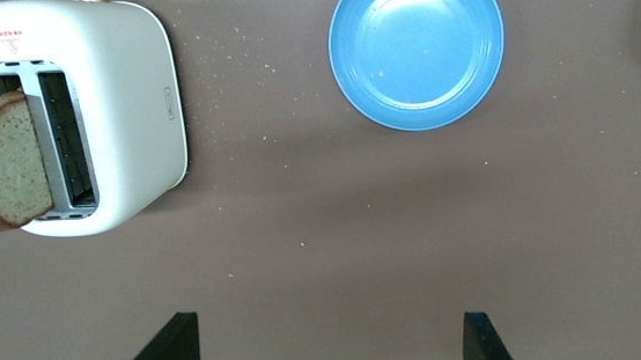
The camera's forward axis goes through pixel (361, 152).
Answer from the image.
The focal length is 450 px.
[request] Determine where the slice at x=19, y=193 lies with respect to the gripper's fingertips, reporting x, y, z in centimeters with camera axes x right, y down, z forward.
[reply] [-28.7, -2.6, 22.1]
[request] camera frame (x right, y down, z forward): where is the toaster relative to the fingertip point, in centimeters?
[reply] [-22.8, -14.1, 22.9]
